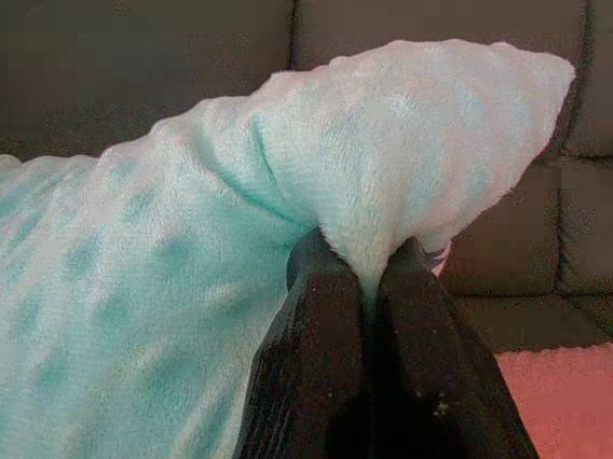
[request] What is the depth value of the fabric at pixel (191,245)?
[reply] 101 millimeters
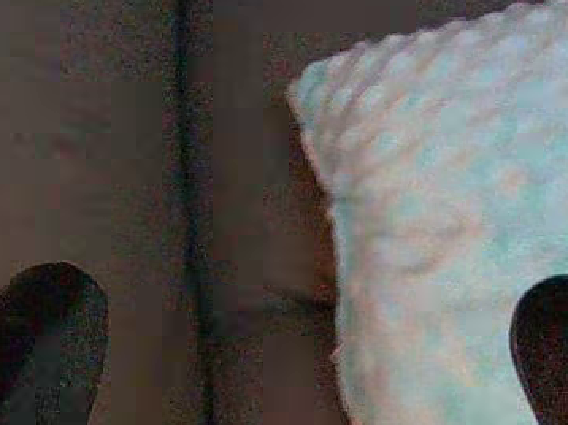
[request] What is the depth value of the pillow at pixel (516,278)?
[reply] 207 millimeters
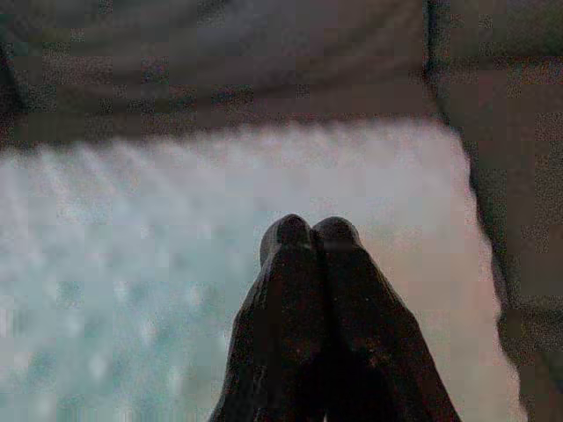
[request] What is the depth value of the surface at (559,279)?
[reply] 220 millimeters
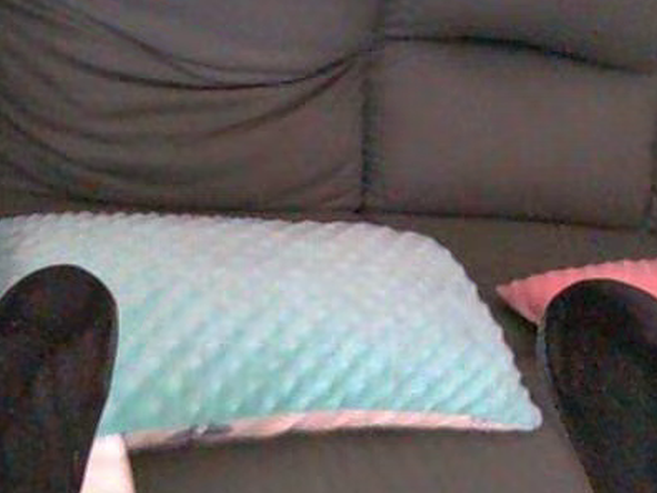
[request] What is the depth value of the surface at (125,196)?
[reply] 731 millimeters
